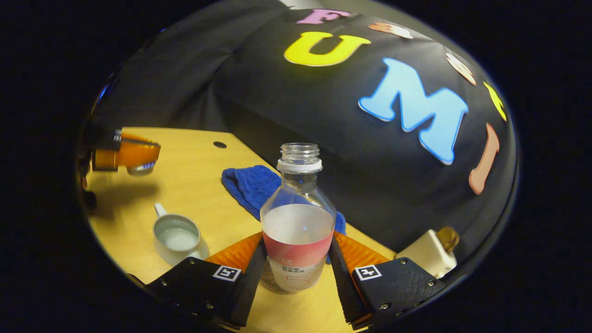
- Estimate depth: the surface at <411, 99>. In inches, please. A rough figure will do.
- It's 12 in away.
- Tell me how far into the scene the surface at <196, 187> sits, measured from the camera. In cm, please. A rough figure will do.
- The surface at <196, 187> sits about 28 cm away.
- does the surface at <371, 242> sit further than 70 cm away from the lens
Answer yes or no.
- no
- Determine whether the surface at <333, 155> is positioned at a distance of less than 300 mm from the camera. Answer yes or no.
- no
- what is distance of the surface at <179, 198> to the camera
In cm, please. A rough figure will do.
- It's about 22 cm away.
